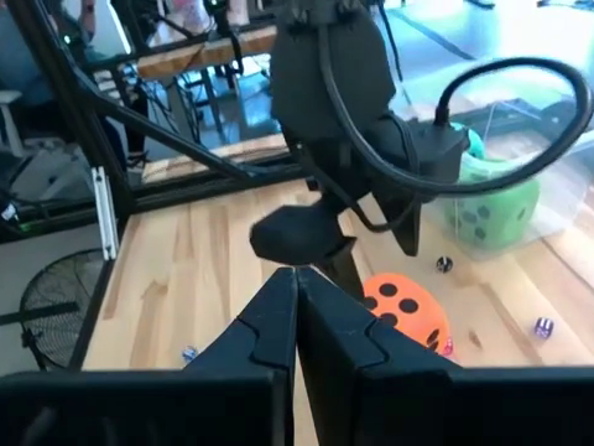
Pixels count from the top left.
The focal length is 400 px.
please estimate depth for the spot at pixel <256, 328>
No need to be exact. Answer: 7 cm.
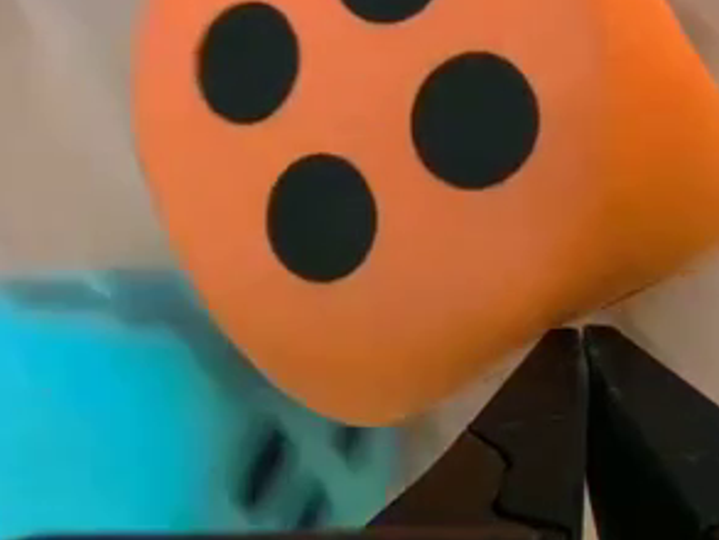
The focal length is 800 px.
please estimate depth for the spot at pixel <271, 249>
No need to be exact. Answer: 11 cm.
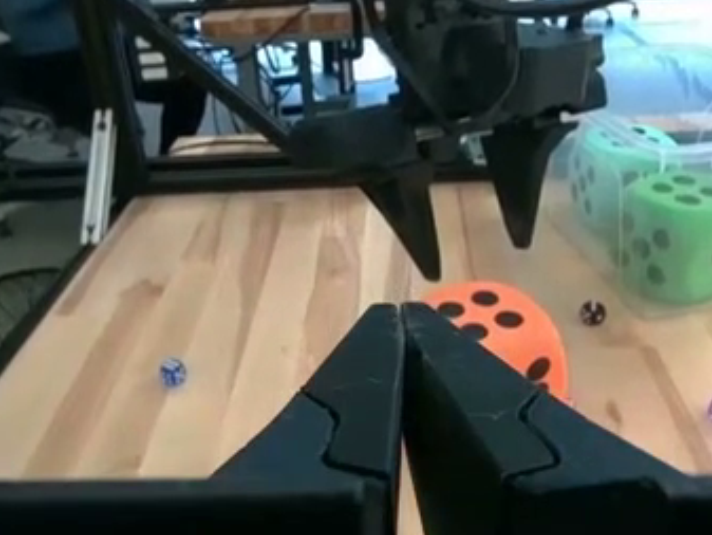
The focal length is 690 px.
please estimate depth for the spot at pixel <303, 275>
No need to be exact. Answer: 63 cm.
